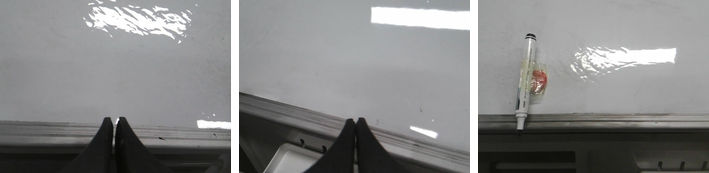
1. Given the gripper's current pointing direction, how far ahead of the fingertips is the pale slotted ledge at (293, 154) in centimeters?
14.2
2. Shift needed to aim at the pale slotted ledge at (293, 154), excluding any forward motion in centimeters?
left by 10.4; down by 14.9
